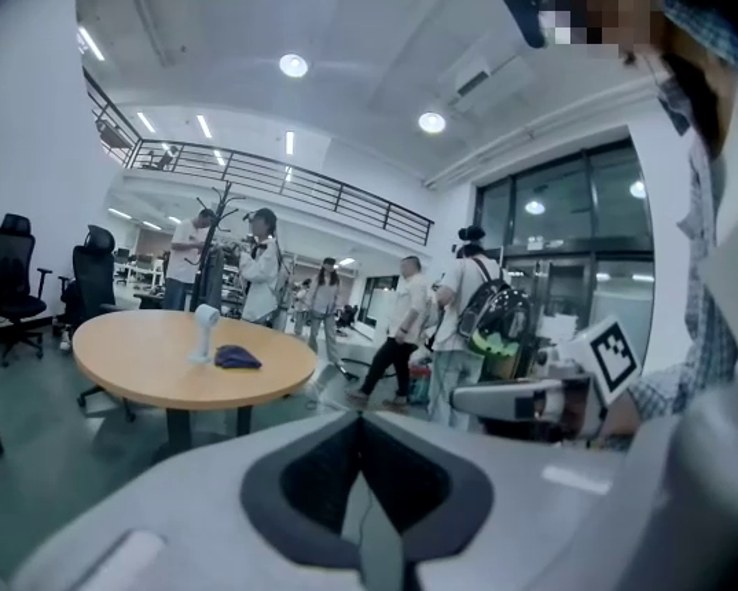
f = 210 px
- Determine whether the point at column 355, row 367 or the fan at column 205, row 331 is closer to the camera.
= fan at column 205, row 331
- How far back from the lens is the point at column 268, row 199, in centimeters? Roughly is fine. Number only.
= 331
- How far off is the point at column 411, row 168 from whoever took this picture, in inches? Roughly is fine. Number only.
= 184
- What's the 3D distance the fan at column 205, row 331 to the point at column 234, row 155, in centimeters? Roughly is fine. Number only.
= 466
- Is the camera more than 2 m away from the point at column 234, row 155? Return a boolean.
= true
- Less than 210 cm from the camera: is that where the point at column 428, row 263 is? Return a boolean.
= false
